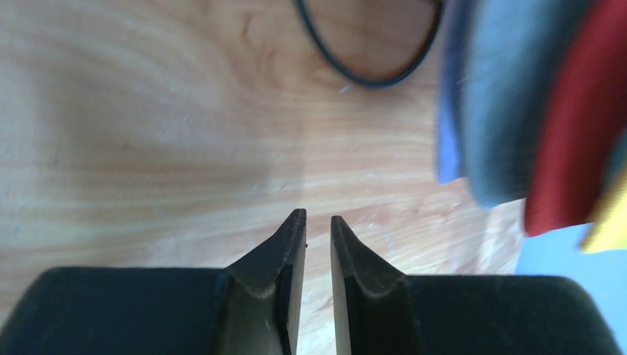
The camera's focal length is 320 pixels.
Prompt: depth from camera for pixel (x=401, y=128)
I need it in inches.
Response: roughly 9.3 inches

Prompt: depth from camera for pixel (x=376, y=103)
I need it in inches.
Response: roughly 8.3 inches

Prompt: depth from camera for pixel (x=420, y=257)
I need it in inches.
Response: roughly 12.2 inches

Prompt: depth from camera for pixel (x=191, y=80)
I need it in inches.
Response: roughly 5.2 inches

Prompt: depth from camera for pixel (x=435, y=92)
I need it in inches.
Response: roughly 10.1 inches

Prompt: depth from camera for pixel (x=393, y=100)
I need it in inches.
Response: roughly 8.8 inches

